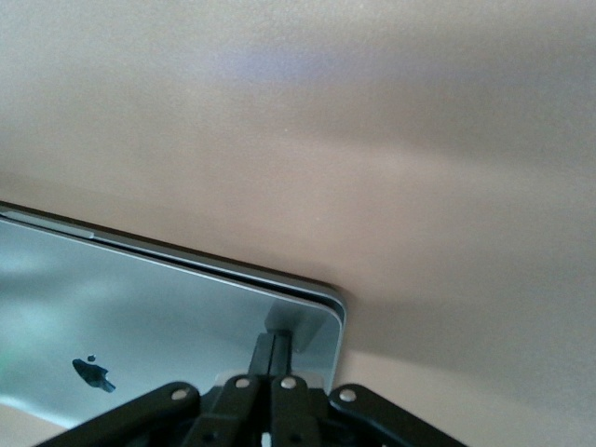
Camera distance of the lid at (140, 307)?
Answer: about 18.5 cm
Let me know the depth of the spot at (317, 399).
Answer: about 11.6 cm
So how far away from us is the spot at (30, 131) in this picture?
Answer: about 16.3 cm
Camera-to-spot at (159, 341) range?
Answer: about 19.5 cm
